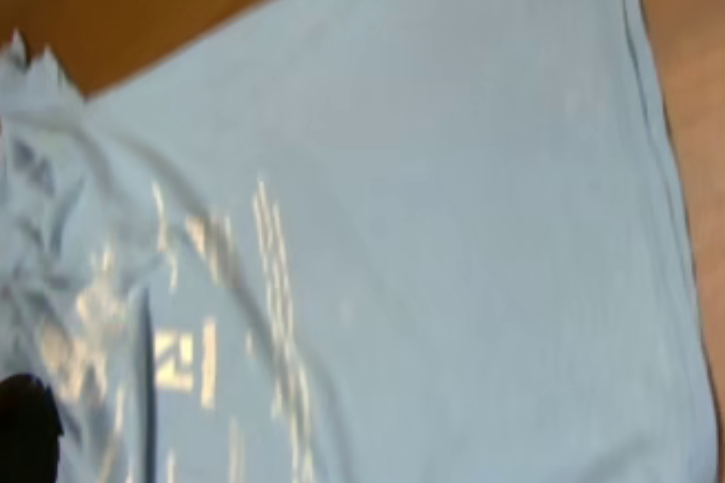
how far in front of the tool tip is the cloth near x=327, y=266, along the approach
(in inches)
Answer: about 12.5 inches
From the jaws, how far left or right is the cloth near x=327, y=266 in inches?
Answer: 1.7 inches to the left
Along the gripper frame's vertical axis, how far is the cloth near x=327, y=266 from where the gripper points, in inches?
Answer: 7.4 inches down
